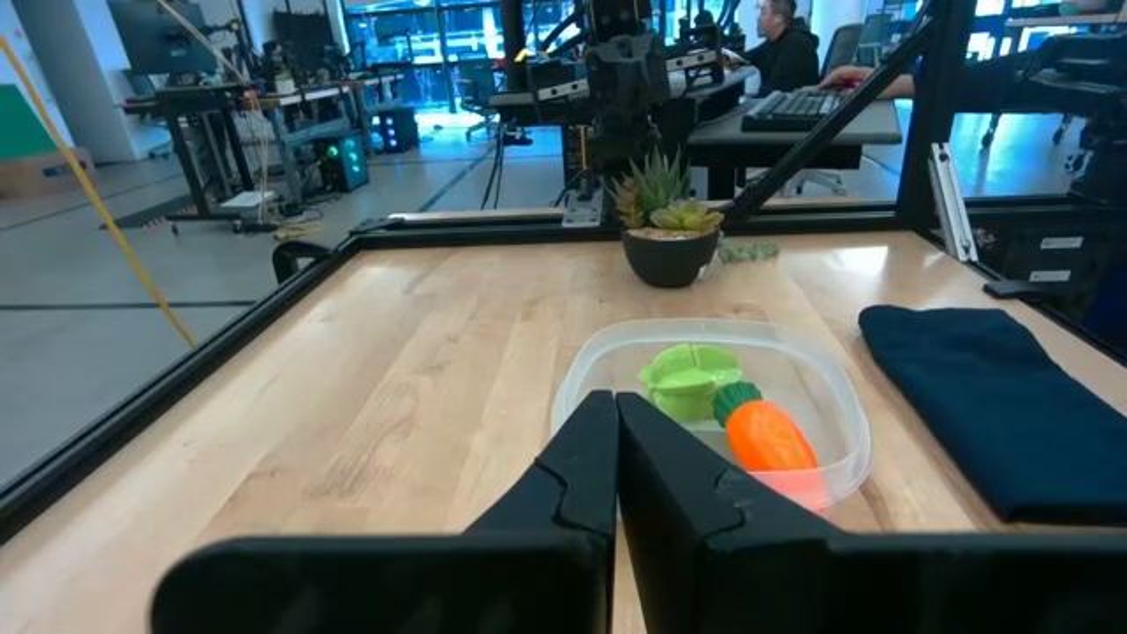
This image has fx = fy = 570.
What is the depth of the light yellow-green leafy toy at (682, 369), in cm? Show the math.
Physical span ≈ 4.6 cm
Edges: (660, 352), (714, 395)
Span in the image = √((714 - 660)² + (395 - 352)²) = 69 px
Depth = focal length · physical span / span in the image = 570 · 4.6 / 69 = 38.0 cm
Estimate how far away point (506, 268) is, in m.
0.680
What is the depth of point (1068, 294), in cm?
71.8
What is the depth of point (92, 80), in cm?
475.0
